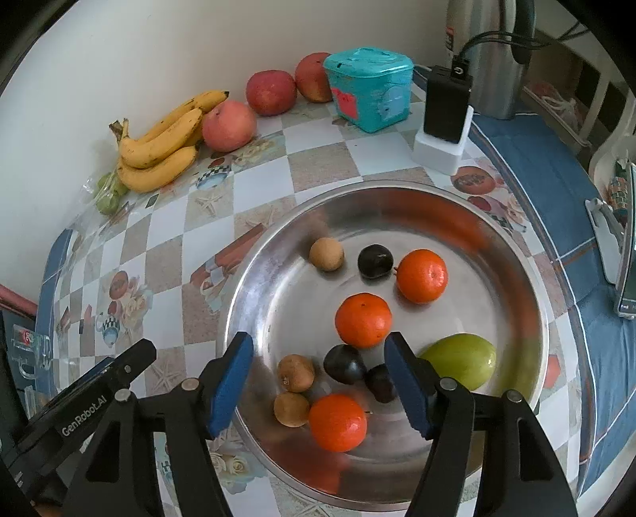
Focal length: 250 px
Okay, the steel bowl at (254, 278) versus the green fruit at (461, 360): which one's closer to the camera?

the green fruit

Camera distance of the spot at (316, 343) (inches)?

6.9 inches

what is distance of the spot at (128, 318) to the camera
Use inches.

8.9 inches

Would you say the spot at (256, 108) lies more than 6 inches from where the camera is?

yes

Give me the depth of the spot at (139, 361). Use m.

0.126 meters

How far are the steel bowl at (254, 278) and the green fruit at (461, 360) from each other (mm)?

150 millimeters

